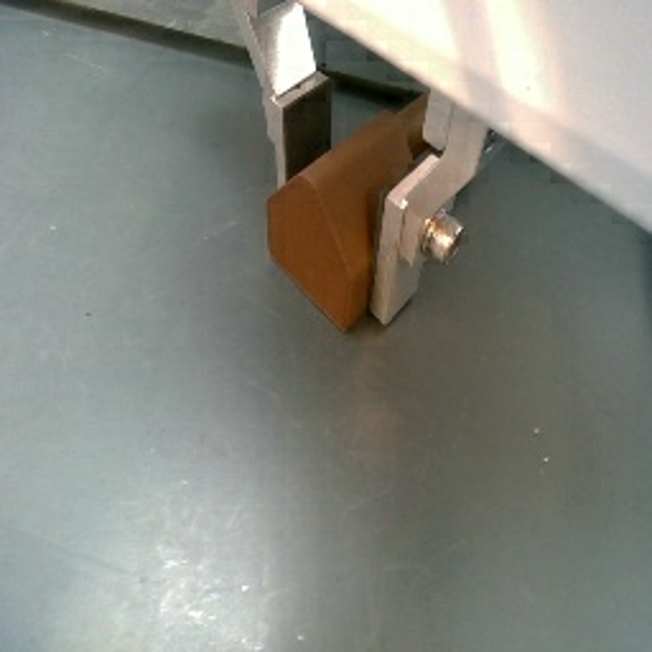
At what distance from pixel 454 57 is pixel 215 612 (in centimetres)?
10.4

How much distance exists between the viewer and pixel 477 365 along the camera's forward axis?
133mm

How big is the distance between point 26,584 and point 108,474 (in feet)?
0.08

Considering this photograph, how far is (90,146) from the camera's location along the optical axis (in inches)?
6.93

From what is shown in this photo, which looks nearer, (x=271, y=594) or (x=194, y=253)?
(x=271, y=594)

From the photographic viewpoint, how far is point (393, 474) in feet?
0.38

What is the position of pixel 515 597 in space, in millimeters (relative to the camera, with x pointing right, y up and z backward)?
(51, -52, -101)

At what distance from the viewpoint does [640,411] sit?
0.422 ft

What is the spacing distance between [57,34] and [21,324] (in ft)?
0.52

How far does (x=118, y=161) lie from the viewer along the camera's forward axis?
6.77 inches

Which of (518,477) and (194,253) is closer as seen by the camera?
(518,477)

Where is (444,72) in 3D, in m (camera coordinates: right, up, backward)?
(0.023, 0.035, -0.072)

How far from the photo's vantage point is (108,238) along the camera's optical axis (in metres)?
0.15

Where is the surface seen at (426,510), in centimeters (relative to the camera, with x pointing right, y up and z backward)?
(3.0, -3.8, -11.0)

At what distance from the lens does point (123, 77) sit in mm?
203

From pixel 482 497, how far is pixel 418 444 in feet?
0.07

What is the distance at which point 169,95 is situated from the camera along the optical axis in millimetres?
198

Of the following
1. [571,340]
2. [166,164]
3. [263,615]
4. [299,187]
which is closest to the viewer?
[263,615]

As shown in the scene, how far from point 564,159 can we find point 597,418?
9.0 cm

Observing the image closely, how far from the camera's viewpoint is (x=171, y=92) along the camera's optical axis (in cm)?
19.9

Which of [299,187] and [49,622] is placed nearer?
[49,622]

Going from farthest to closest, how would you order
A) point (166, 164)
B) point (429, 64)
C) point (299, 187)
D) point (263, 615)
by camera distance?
point (166, 164), point (299, 187), point (263, 615), point (429, 64)

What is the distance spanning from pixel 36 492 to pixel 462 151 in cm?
12.8
